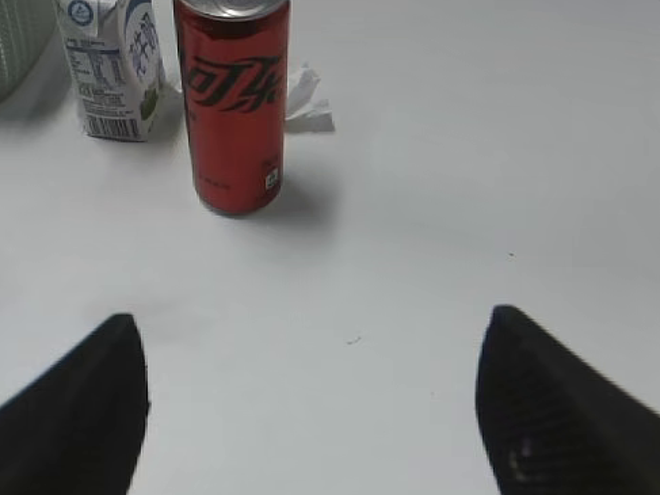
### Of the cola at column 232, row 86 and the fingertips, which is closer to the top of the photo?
The cola at column 232, row 86.

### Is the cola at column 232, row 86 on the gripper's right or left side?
Left.

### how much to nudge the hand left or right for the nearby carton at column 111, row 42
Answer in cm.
Left 11.1 centimeters.

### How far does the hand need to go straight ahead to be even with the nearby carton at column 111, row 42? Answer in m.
Approx. 0.290 meters.

